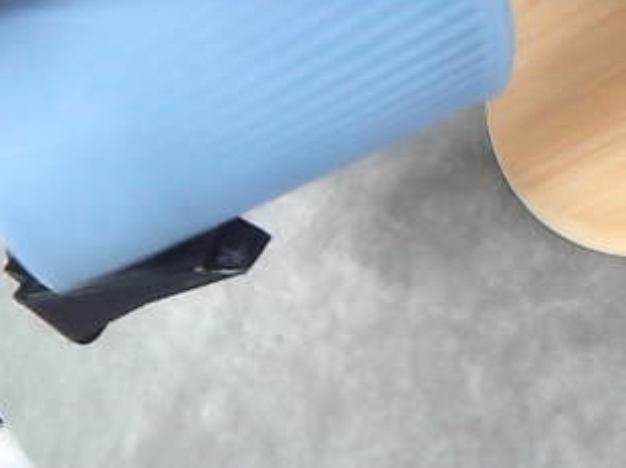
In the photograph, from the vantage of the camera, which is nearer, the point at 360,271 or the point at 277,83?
the point at 277,83

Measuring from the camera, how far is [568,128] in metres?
0.289

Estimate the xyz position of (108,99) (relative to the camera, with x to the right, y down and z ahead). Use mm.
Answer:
(-38, -25, 174)

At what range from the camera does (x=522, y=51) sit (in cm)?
31.6

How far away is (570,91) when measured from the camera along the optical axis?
0.960 ft

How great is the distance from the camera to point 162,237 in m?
0.196

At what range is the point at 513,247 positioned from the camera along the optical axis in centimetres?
30.6

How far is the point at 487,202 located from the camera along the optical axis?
321mm

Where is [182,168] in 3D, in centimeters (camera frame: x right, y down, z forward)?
(-2.5, -1.3, 18.2)

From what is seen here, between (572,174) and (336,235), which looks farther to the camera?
(336,235)

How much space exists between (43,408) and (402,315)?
276mm

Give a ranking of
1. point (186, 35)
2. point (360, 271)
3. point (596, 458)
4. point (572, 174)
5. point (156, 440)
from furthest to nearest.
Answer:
1. point (156, 440)
2. point (360, 271)
3. point (572, 174)
4. point (596, 458)
5. point (186, 35)

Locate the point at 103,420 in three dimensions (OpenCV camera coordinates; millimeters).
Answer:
(-107, 96, 472)

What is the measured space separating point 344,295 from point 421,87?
0.638ft

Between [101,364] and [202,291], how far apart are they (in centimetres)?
8.7

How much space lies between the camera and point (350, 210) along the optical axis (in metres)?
0.377

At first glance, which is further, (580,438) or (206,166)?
(580,438)

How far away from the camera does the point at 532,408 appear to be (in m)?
0.279

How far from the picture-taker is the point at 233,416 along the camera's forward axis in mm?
392

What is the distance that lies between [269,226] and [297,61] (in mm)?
251

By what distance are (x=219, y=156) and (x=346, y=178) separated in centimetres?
20.8

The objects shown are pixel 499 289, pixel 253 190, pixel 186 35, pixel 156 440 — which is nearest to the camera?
pixel 186 35
